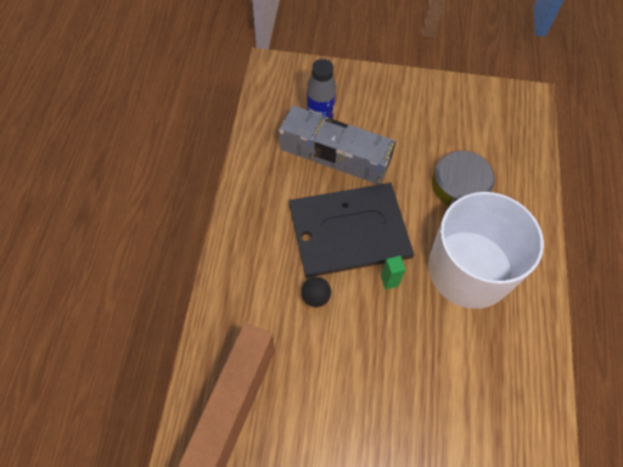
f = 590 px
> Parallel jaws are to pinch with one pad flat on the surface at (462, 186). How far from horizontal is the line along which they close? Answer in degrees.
90
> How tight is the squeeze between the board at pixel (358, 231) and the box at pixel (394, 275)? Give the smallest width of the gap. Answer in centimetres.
1.7
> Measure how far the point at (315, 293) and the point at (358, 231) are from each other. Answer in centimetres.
12.3
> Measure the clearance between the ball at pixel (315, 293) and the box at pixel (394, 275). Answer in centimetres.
7.3
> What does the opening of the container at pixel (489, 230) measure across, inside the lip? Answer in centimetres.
11.8
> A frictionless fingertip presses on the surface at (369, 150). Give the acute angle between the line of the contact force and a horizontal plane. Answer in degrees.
90
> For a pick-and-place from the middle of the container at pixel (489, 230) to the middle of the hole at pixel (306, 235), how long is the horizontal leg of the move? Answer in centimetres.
22.8
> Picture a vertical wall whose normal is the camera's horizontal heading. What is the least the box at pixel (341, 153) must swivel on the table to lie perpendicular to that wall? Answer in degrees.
70
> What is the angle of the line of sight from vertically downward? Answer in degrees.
27
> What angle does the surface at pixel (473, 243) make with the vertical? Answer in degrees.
90
